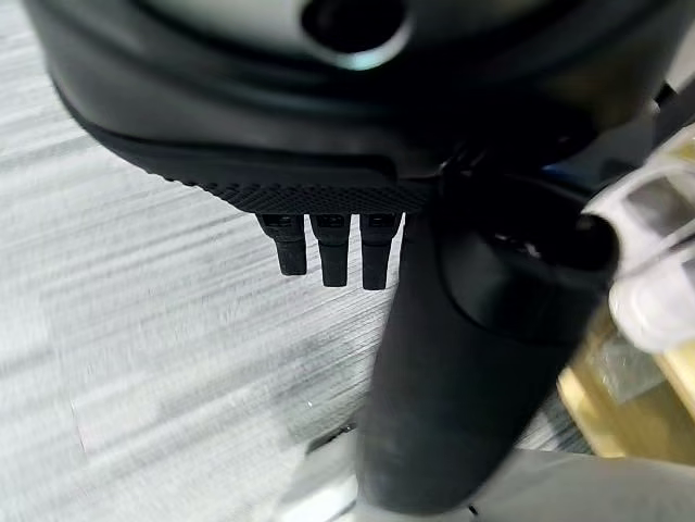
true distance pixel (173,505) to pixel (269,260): 39.4 centimetres
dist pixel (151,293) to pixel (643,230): 71.5 centimetres
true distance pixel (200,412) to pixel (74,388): 18.7 centimetres
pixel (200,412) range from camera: 51.0 centimetres
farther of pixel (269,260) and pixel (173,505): Pixel (269,260)
